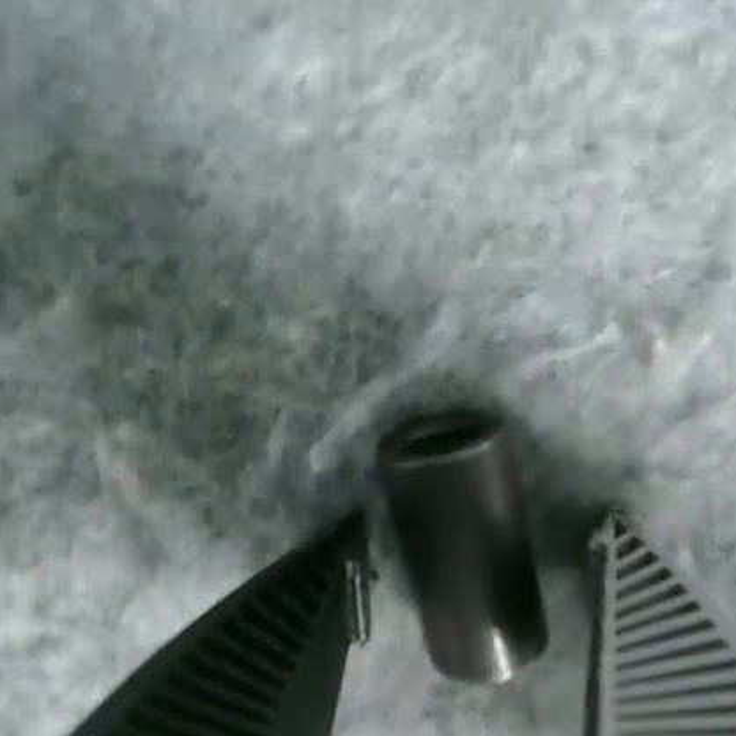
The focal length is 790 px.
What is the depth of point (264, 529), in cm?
10.9
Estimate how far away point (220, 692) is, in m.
0.092
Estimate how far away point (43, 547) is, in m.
0.109
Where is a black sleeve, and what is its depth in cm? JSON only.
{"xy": [464, 538], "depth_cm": 10.1}
